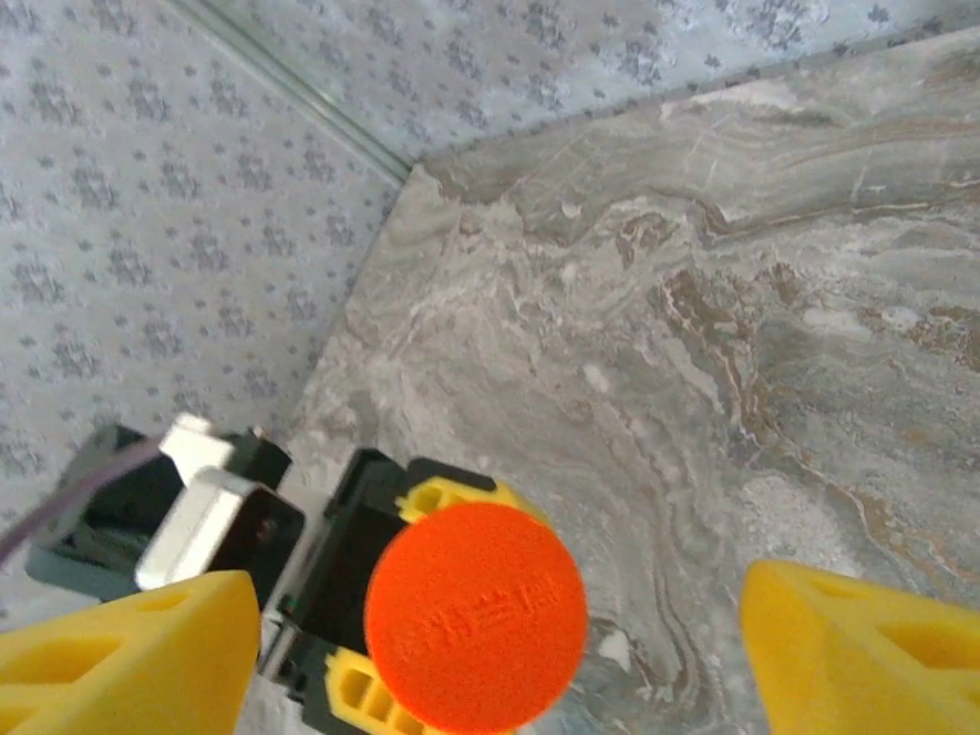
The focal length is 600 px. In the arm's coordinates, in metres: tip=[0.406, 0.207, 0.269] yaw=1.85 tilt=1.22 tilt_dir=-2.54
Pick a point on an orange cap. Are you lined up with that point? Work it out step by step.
Orange cap: pixel (475, 608)
Where the gripper would land if lowered vertically: (897, 733)
Error right in the image ≈ -0.032 m
Error up in the image ≈ 0.010 m
Image right, in the arm's axes = (cos(yaw), sin(yaw)) = (cos(1.85), sin(1.85)) = (-0.276, 0.961)
Image up, in the arm's axes = (-sin(yaw), cos(yaw)) = (-0.961, -0.276)
Move = error right * image right + error up * image up = -0.032 * (-0.276, 0.961) + 0.010 * (-0.961, -0.276) = (-0.001, -0.034) m
New position = tip + move = (0.406, 0.207) + (-0.001, -0.034) = (0.405, 0.173) m
Length of the move = sqrt((-0.001)^2 + (-0.034)^2) = 0.034 m
Lined up (within 0.02 m)? 0.034 >= 0.02, so no
